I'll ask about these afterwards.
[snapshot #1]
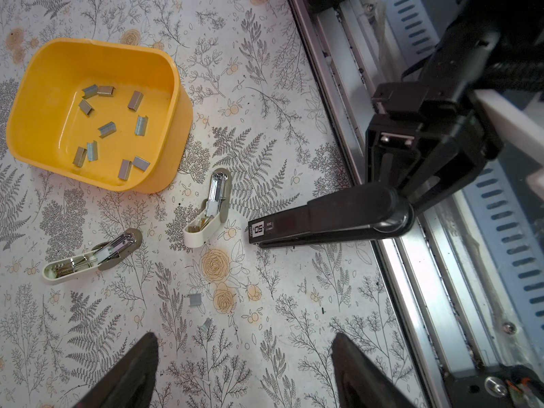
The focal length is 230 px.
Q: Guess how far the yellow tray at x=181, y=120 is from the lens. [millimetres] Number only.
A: 275
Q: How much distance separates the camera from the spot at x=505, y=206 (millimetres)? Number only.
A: 255
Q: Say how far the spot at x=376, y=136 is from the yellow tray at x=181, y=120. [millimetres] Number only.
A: 216
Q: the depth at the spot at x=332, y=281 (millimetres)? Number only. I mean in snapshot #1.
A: 262
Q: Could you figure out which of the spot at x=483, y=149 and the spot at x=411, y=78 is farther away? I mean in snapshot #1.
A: spot at x=411, y=78
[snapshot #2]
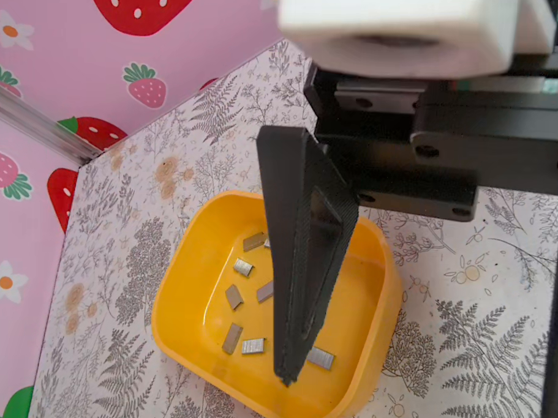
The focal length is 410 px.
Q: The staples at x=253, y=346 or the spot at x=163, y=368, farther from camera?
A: spot at x=163, y=368
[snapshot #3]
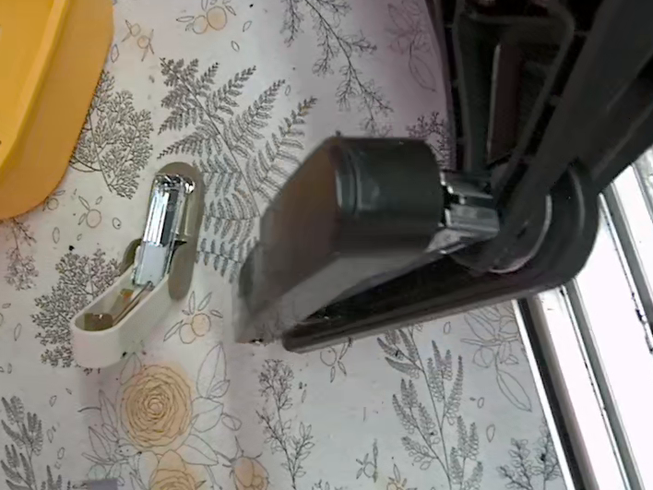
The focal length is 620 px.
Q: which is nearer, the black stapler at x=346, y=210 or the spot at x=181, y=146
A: black stapler at x=346, y=210
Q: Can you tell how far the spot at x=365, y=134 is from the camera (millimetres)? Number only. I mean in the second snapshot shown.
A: 150
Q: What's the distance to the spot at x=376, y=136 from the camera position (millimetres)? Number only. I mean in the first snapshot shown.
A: 210
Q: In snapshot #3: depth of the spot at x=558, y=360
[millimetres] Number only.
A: 288
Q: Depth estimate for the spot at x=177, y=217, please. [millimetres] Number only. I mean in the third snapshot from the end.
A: 295
